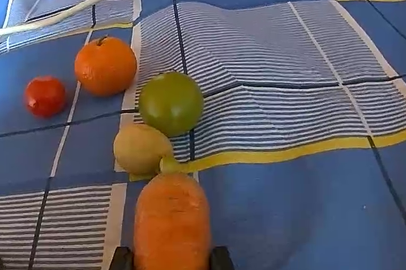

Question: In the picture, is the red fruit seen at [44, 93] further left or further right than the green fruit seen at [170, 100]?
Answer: Left.

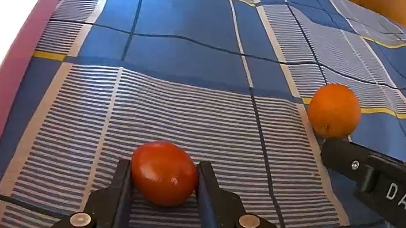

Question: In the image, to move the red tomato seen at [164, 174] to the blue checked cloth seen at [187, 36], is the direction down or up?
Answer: Up.

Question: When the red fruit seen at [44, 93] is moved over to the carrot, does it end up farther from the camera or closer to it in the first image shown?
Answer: Closer.

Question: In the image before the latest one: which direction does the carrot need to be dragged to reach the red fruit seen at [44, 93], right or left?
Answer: Left.

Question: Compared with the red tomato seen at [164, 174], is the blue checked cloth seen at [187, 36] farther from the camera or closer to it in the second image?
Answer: Farther.

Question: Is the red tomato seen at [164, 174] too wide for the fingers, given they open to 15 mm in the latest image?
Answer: Yes.

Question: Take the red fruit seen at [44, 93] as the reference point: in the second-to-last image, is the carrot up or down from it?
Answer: Down.

